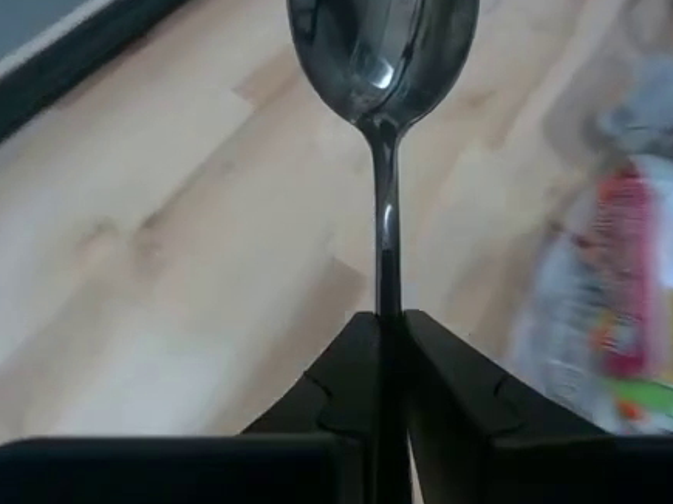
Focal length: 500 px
closer one? point (300, 413) / point (291, 333) point (300, 413)
How far is point (110, 232) from me, looking through this camera, in centimetres? 29 centimetres
What's the z-distance of point (331, 215) from the camera, in centimetres? 33 centimetres
Which one is less deep in the scene, point (359, 73) or point (218, 268)? point (359, 73)
Say how far point (291, 333) is from point (359, 73). Measure in centimetres. 20 centimetres
